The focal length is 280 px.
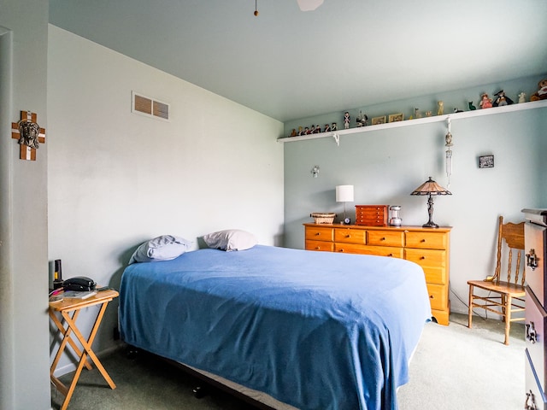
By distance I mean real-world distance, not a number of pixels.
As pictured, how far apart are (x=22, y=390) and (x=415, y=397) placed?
8.00 ft

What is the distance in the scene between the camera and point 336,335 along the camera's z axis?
4.40ft

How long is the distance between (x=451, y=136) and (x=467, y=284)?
5.99 ft

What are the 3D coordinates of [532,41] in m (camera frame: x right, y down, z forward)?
(2.22, -1.40, 2.42)

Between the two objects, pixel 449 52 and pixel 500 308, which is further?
pixel 500 308

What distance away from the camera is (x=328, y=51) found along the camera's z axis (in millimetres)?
2588

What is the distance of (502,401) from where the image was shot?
1.87 metres

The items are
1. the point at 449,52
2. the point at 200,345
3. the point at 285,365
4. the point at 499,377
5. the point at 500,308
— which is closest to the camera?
the point at 285,365

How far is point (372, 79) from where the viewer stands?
322 cm

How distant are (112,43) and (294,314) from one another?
8.81 ft

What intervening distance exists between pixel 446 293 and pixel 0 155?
3.98 metres

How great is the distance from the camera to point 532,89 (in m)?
3.13

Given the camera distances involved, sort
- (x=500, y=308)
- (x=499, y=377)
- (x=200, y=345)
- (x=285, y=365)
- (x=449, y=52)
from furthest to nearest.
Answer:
(x=500, y=308), (x=449, y=52), (x=499, y=377), (x=200, y=345), (x=285, y=365)

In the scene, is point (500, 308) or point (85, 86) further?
point (500, 308)

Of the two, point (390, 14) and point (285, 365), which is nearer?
point (285, 365)

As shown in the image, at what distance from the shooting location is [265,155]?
4.52 meters

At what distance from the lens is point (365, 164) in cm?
413

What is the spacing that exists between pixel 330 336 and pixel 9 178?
194cm

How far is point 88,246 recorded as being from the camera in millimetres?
2404

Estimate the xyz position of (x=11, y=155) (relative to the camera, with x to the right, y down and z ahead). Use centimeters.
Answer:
(-149, -28, 161)

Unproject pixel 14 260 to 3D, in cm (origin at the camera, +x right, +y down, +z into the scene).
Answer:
(-147, 32, 161)

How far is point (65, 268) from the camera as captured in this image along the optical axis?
7.45 feet

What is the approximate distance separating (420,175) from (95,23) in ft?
12.4
